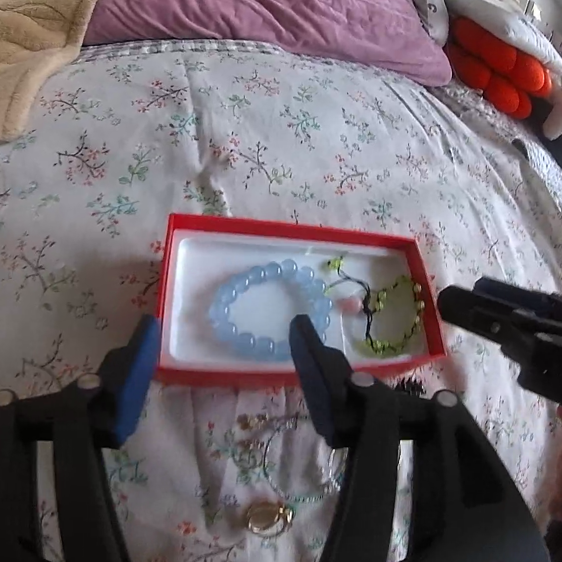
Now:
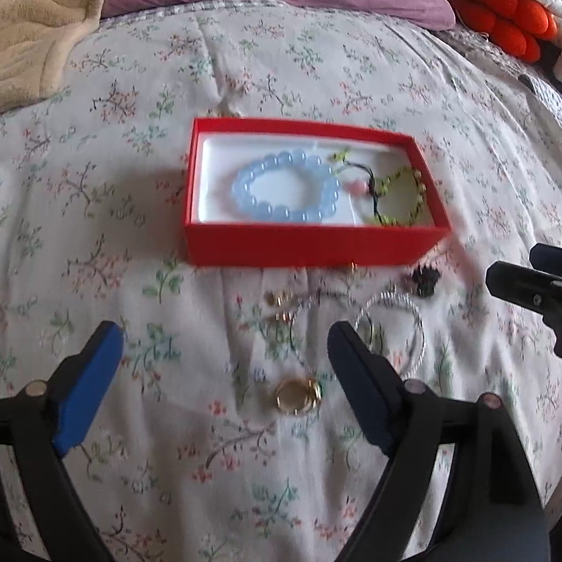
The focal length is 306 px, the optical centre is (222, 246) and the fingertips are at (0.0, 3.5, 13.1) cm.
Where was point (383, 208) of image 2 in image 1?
[376, 329]
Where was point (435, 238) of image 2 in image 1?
[427, 360]
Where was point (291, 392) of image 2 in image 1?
[262, 514]
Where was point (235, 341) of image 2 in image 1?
[205, 468]
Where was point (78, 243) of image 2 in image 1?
[34, 340]
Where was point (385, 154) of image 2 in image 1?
[384, 259]
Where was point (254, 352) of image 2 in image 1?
[225, 480]
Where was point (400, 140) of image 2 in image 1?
[401, 243]
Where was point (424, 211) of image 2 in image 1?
[419, 332]
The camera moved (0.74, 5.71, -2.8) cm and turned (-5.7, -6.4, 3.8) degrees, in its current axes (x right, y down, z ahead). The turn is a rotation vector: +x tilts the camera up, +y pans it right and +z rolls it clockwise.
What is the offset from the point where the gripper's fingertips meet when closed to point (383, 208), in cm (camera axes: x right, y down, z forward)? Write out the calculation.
In image 1: (376, 329)
Lens distortion: too large to triangulate
Depth ≈ 19.8 cm
Right of the camera ≈ 11.6 cm
Down from the camera ≈ -2.7 cm
From the fingertips = (right, down, depth) − fingertips = (11.6, -2.7, 19.8) − (0.0, 3.5, 13.1) = (11.6, -6.2, 6.7) cm
Between the fingers? no
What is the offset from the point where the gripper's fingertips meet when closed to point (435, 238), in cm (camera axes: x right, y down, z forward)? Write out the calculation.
In image 1: (427, 360)
Lens distortion: too large to triangulate
Depth ≈ 17.6 cm
Right of the camera ≈ 14.9 cm
Down from the camera ≈ -0.5 cm
From the fingertips = (right, down, depth) − fingertips = (14.9, -0.5, 17.6) − (0.0, 3.5, 13.1) = (14.9, -4.0, 4.5) cm
Between the fingers? no
